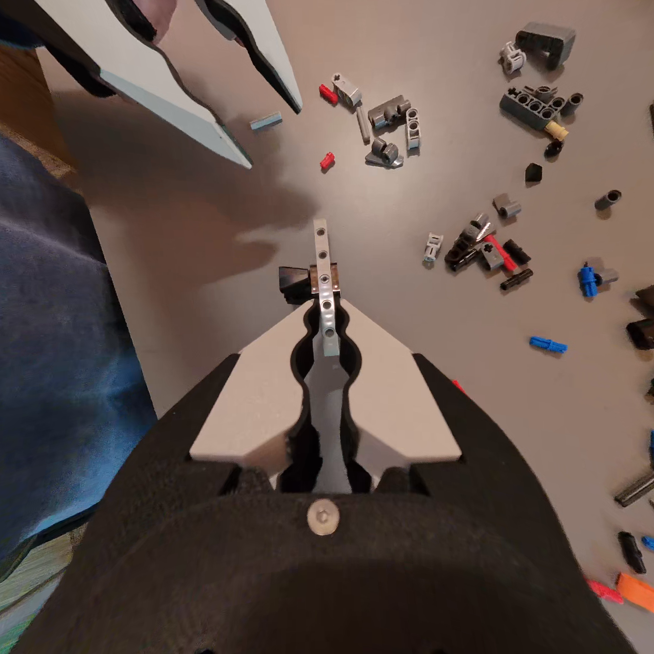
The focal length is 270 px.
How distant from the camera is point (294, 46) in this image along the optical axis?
0.649ft

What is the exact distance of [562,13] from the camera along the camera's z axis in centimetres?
16.6

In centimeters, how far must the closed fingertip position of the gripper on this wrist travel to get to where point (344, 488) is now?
11.1

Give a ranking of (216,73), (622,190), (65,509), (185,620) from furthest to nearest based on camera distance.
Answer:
(216,73) > (65,509) > (622,190) > (185,620)

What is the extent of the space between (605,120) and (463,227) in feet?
0.313

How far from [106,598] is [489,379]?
0.552ft

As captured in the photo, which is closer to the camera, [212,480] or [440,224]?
[212,480]

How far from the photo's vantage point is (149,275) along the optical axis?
0.201 metres

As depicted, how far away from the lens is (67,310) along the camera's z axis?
0.170 metres

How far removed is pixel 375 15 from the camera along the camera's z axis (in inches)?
7.42

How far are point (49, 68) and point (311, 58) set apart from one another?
9.37 inches

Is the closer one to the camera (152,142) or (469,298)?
(469,298)

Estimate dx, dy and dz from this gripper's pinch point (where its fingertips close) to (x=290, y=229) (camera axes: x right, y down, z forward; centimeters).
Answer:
(-2.5, -5.1, 3.3)

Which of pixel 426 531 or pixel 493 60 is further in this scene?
pixel 493 60

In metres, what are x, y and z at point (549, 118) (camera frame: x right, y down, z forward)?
(0.125, -0.117, 0.154)

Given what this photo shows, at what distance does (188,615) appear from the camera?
0.039 meters

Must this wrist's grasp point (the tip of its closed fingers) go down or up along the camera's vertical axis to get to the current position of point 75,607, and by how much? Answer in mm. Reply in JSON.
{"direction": "down", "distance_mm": 58}

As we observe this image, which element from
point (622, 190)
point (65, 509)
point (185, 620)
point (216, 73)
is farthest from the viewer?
point (216, 73)

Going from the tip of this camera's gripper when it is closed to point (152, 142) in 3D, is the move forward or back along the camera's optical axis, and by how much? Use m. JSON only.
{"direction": "forward", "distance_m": 0.060}

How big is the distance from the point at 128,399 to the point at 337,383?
164mm

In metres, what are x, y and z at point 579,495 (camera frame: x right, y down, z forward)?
(0.130, 0.086, 0.141)

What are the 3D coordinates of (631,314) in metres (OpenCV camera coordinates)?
(0.160, -0.007, 0.144)

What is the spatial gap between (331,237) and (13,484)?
0.218 m

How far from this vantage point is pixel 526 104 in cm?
15.8

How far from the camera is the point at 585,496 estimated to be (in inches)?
5.52

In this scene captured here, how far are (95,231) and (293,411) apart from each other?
242mm

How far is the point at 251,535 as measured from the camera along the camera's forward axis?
47mm
